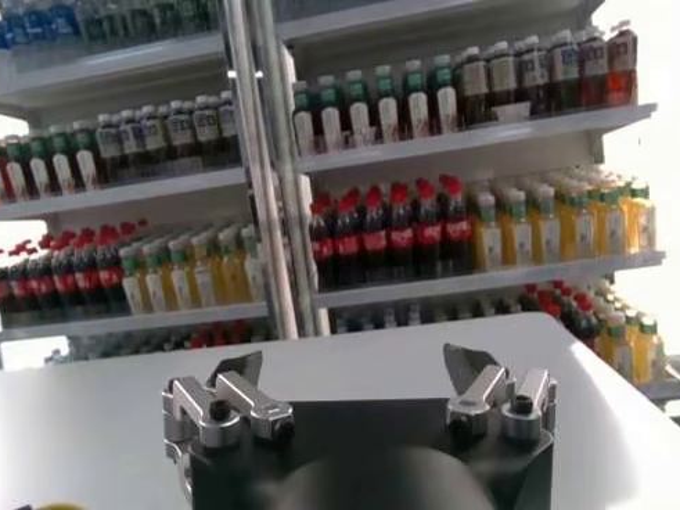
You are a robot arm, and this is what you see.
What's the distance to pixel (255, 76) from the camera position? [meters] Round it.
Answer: 1.03
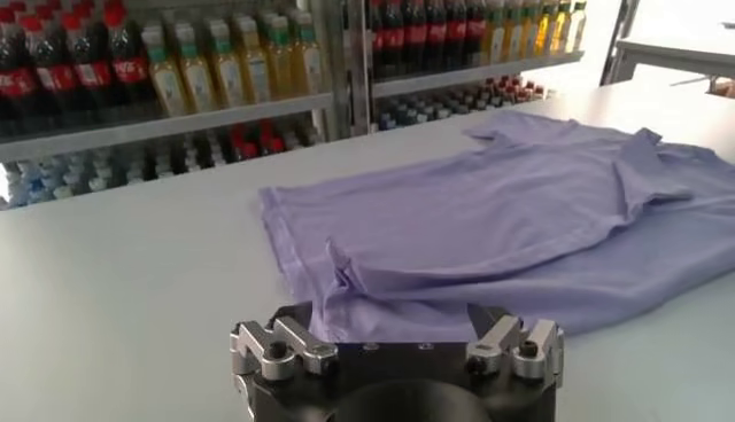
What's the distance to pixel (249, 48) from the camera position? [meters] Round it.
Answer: 0.94
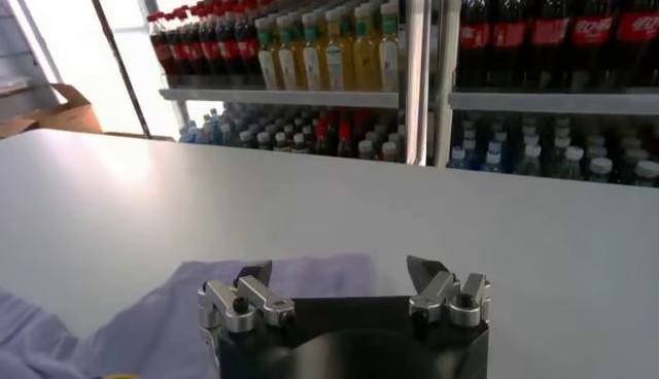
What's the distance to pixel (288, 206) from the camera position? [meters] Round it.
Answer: 0.33
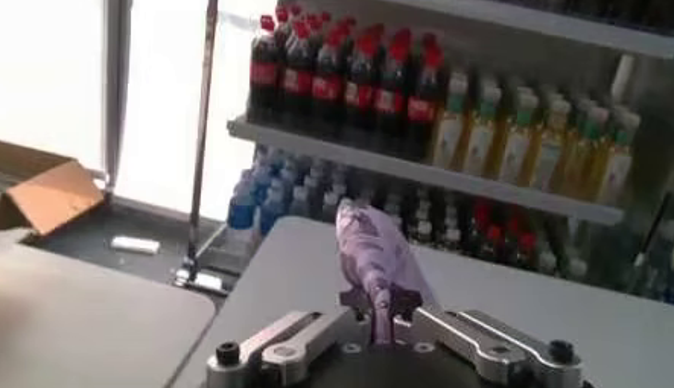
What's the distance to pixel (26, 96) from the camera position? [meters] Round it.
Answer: 1.96
